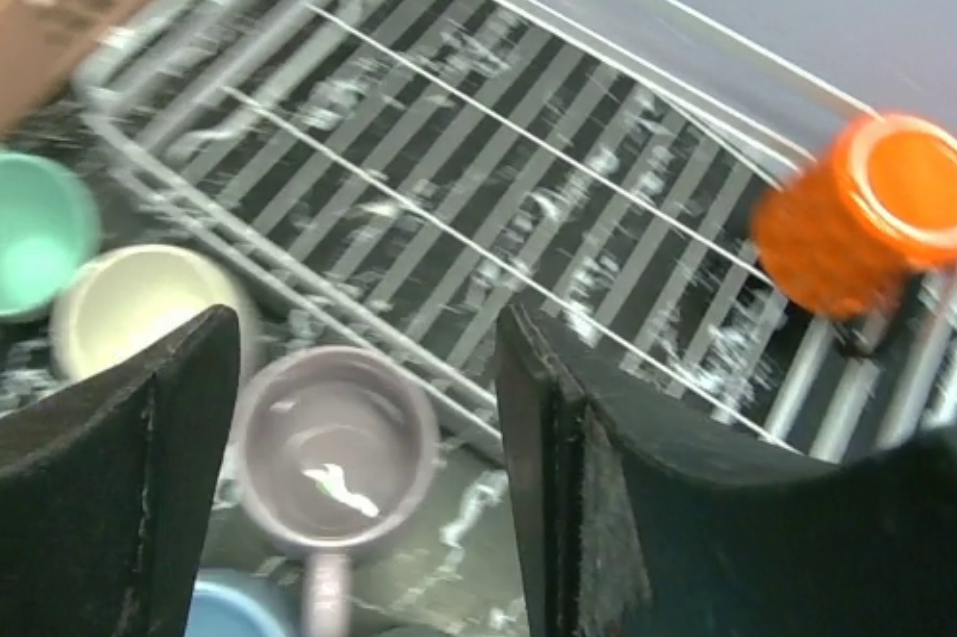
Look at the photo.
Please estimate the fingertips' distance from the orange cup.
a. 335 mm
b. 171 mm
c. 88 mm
a
